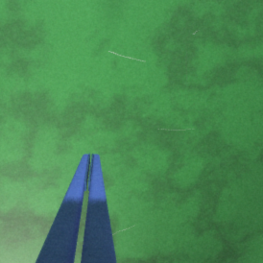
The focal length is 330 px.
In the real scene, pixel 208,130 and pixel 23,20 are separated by 13.0cm, point to point.
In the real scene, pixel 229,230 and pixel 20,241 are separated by 16.3cm, point to point.
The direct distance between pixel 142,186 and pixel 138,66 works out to 8.6cm.
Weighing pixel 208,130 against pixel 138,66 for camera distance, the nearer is pixel 138,66.
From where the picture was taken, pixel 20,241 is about 22.4cm away.
